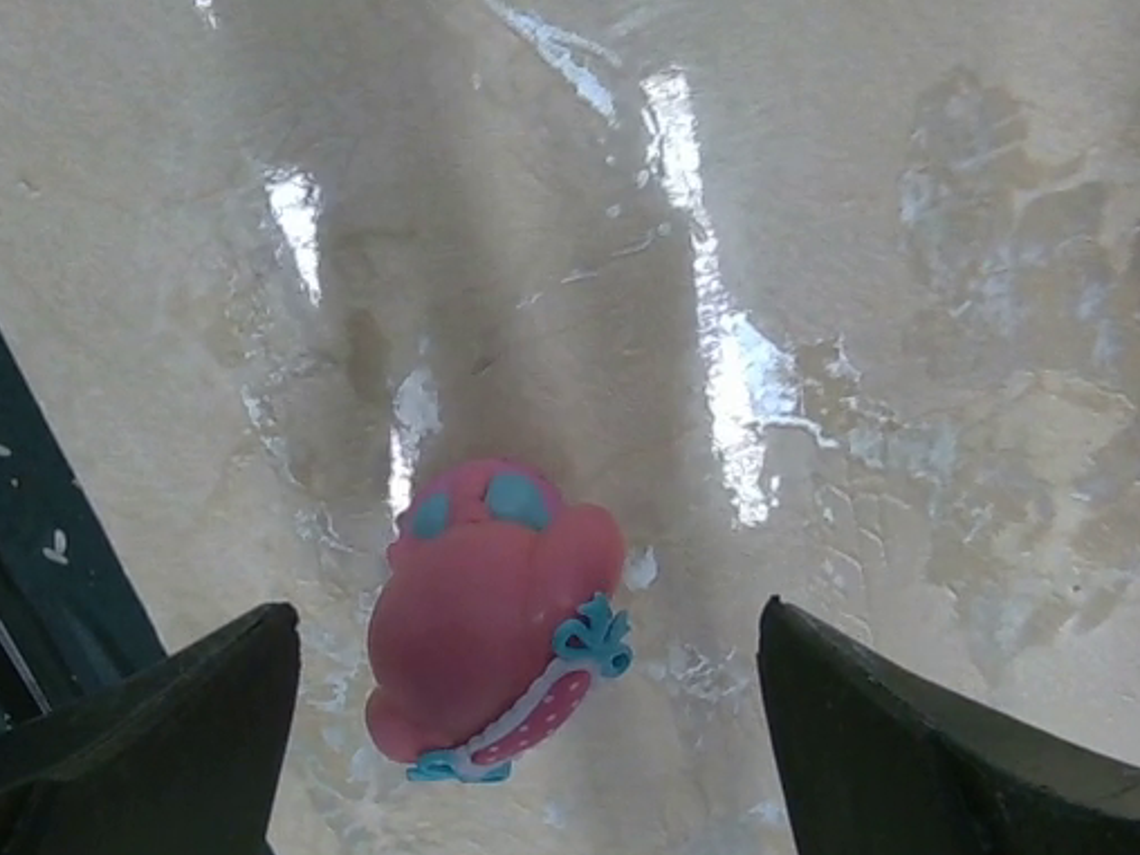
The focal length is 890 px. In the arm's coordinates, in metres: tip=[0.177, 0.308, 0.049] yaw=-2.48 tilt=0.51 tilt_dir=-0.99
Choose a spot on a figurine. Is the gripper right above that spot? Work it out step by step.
Figurine: at (494, 633)
Going straight down, the gripper lands at: (525, 613)
Error right in the image ≈ -0.006 m
Error up in the image ≈ 0.001 m
Image right, in the arm's axes = (cos(yaw), sin(yaw)) = (cos(-2.48), sin(-2.48)) = (-0.789, -0.614)
Image up, in the arm's axes = (-sin(yaw), cos(yaw)) = (0.614, -0.789)
Move = error right · image right + error up · image up = -0.006 · (-0.789, -0.614) + 0.001 · (0.614, -0.789) = (0.005, 0.003) m
Goal = tip + move = (0.177, 0.308) + (0.005, 0.003) = (0.182, 0.311) m
Distance to move = √(0.005² + 0.003²) = 0.006 m
Lined up (within 0.02 m)? 0.006 < 0.02, so yes
